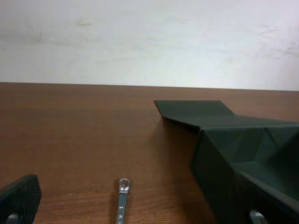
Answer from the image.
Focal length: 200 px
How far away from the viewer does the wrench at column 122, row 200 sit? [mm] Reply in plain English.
The depth of the wrench at column 122, row 200 is 268 mm.
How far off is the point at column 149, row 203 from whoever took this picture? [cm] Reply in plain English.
Along the camera's viewing axis, the point at column 149, row 203 is 28.4 cm out.
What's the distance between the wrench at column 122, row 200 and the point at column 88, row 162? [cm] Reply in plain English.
The segment joining the wrench at column 122, row 200 and the point at column 88, row 162 has a length of 9.8 cm.
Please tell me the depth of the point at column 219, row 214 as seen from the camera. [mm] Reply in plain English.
Looking through the camera, the point at column 219, row 214 is about 270 mm away.
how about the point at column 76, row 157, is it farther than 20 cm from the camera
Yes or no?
yes
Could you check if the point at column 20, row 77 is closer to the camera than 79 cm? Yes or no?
yes
